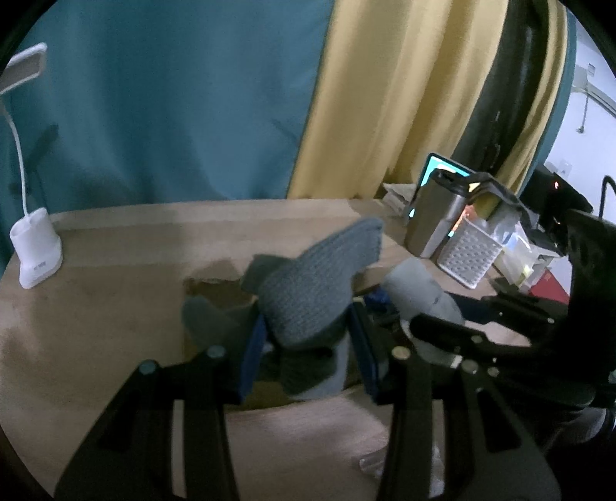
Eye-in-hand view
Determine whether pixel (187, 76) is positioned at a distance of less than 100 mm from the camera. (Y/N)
N.

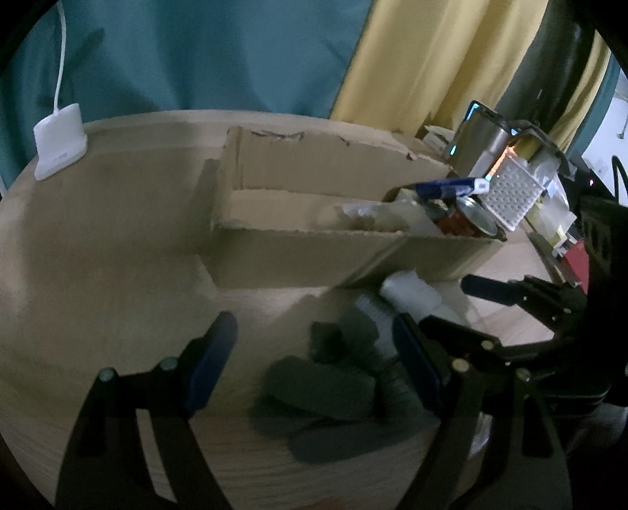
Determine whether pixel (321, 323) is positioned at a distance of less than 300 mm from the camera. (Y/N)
Y.

